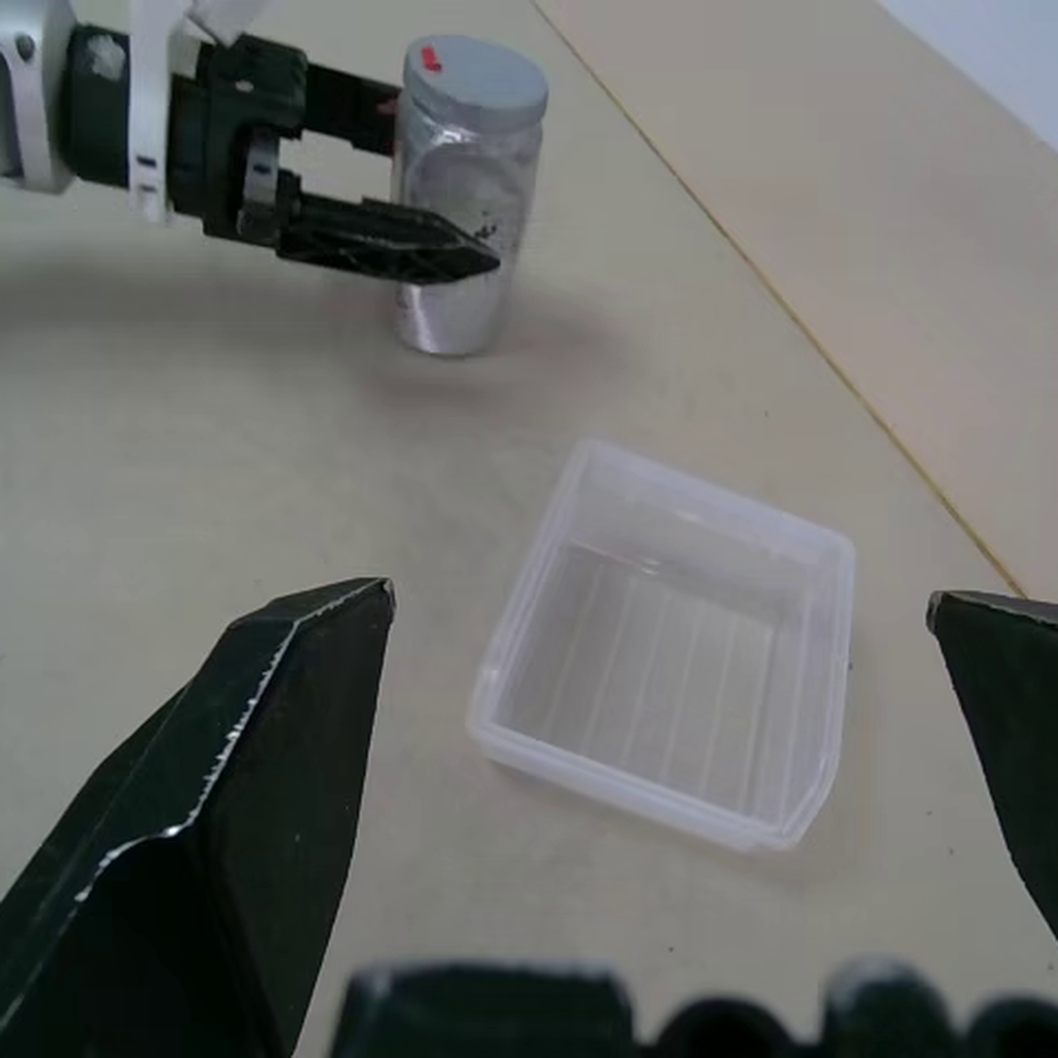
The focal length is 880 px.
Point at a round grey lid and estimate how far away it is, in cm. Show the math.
Location: (481, 87)
Edge pixels: (406, 65), (546, 105)
Apparent size = √((546 - 406)² + (105 - 65)²) = 146 px
Actual size ≈ 4.8 cm
Depth = focal length × actual size / apparent size = 880 × 4.8 / 146 = 28.9 cm
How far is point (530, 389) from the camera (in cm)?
36.4
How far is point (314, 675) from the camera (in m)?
0.077
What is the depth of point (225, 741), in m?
0.064
